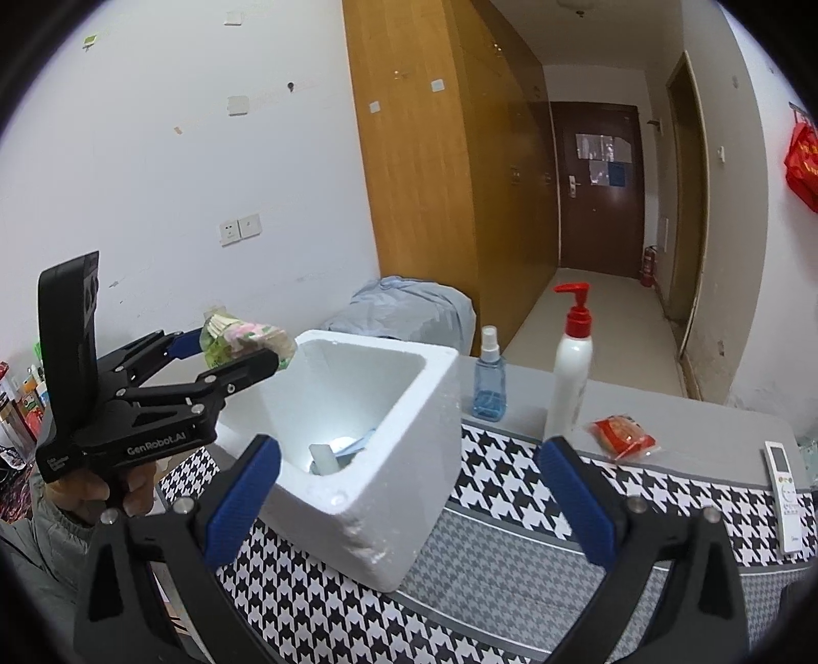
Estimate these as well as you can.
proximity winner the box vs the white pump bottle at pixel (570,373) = the box
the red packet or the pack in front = the pack
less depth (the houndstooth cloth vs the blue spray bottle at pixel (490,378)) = the houndstooth cloth
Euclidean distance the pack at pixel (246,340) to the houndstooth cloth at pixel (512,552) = 287 mm
